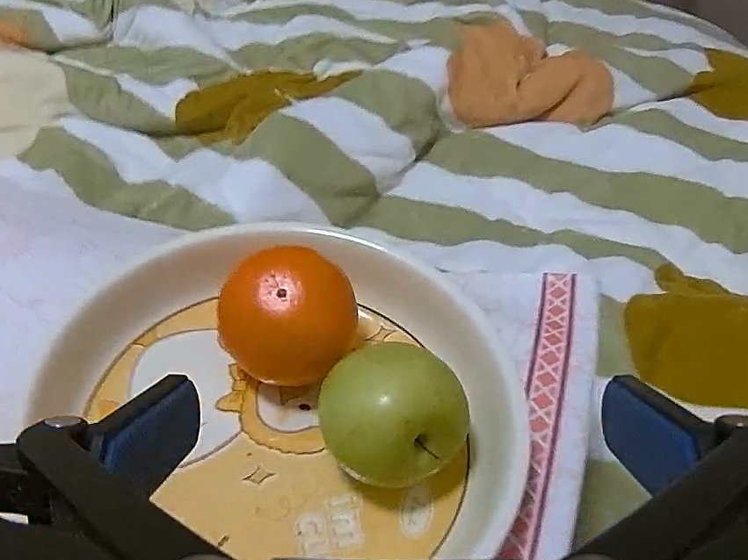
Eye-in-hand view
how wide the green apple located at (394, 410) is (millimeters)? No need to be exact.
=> Close to 52 mm.
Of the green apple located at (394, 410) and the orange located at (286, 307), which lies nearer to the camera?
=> The green apple is the nearer one.
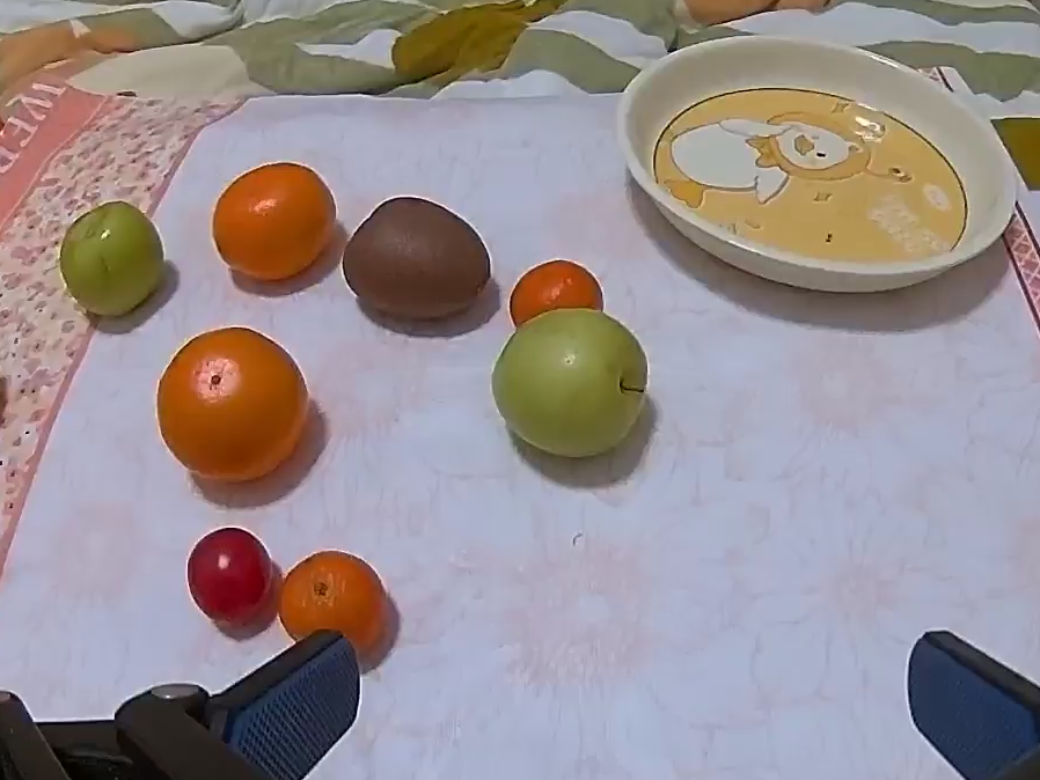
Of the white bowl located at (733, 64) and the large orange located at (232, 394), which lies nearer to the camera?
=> The large orange is the nearer one.
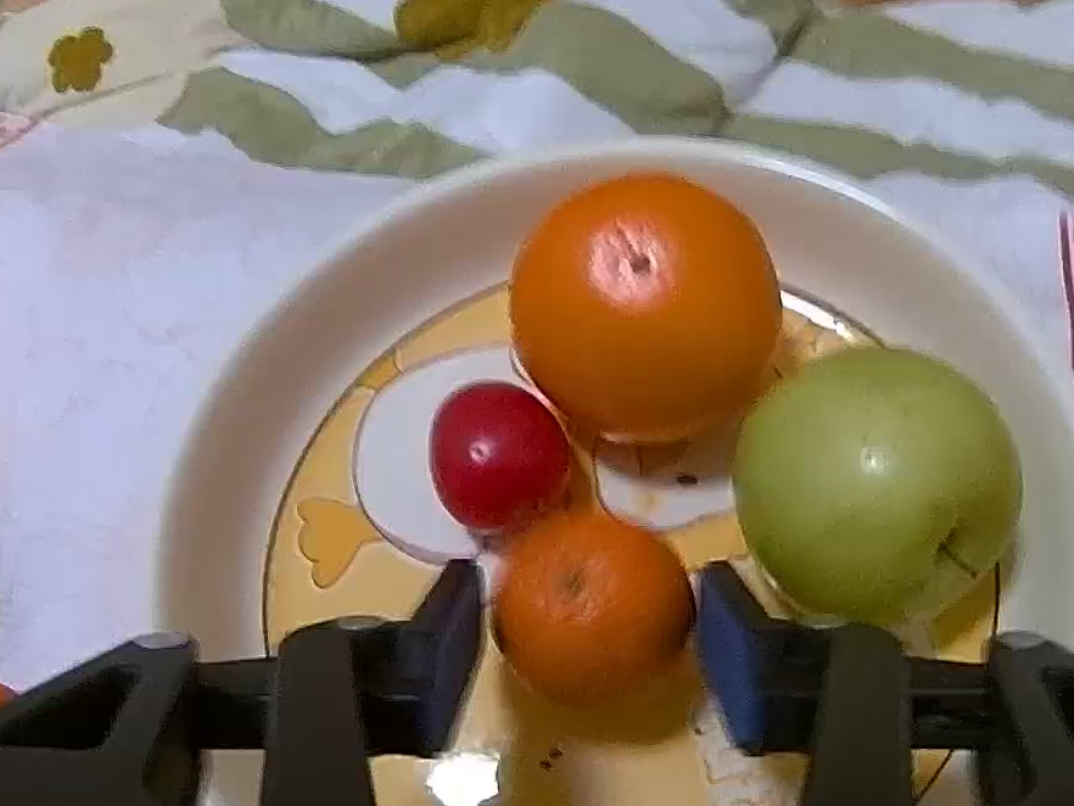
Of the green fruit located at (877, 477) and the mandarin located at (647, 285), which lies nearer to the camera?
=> The green fruit is the nearer one.
